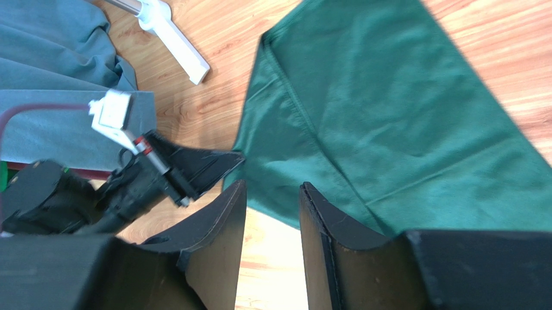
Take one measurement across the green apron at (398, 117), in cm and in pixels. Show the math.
True size ≈ 29.0 cm
Endpoints: (242, 117), (508, 117)
Size in pixels = 508 − 242 = 266 px
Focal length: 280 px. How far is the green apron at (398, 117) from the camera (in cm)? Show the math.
Distance = focal length × true size ÷ size in pixels = 280 × 29.0 ÷ 266 = 30.5 cm
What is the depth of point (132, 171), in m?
0.323
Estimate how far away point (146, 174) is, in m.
0.321
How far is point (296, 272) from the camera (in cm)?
33.9
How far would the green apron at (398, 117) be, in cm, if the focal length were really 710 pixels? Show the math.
Distance = focal length × true size ÷ size in pixels = 710 × 29.0 ÷ 266 = 77.4 cm
